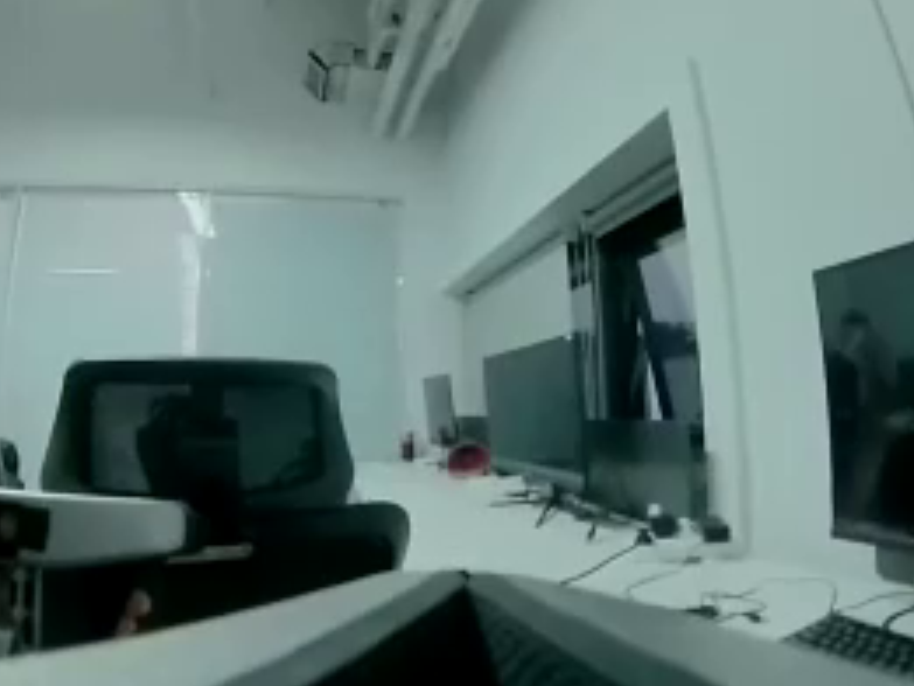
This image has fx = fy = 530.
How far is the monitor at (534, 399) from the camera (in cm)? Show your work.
Actual size ≈ 35.6 cm
Opposite edges: (530, 346), (540, 479)
Size in pixels = sqrt((540 - 530)^2 + (479 - 346)^2) = 133 px
Distance from the camera = focal length * actual size / size in pixels = 530 * 35.6 / 133 = 141.9 cm
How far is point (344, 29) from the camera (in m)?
3.08
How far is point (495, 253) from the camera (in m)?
2.42
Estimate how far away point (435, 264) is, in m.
3.16
